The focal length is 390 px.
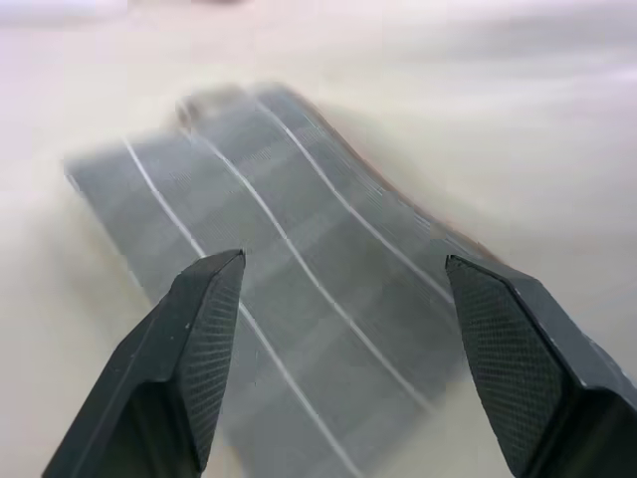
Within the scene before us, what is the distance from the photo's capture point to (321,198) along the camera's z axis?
0.735ft

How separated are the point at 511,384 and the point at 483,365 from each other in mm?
12

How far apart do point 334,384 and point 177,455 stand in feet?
0.39

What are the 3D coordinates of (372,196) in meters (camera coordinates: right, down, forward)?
(0.032, -0.025, 0.225)

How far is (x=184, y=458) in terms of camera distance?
65mm

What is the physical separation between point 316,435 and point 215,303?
4.41 inches

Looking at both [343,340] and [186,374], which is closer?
[186,374]

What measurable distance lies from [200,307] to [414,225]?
16.3 centimetres

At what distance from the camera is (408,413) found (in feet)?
0.53

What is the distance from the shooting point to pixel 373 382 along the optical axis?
0.567ft

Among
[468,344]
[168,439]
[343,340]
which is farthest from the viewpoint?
[343,340]

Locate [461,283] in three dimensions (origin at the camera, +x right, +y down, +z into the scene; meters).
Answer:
(0.036, 0.011, 0.097)

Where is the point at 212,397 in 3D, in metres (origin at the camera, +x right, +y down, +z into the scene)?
(-0.020, 0.030, 0.073)

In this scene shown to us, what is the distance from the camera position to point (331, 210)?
220 mm

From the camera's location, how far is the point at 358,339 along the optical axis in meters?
0.18

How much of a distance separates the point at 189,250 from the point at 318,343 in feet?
0.26

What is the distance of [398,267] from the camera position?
20.0 centimetres

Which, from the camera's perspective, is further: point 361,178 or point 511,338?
point 361,178

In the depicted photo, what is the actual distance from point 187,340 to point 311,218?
15.8 cm

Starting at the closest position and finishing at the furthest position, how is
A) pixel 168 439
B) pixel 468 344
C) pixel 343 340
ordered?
pixel 168 439
pixel 468 344
pixel 343 340

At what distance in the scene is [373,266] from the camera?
0.663 feet

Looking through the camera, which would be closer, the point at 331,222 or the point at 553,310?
the point at 553,310

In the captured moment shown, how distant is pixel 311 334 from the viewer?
186mm
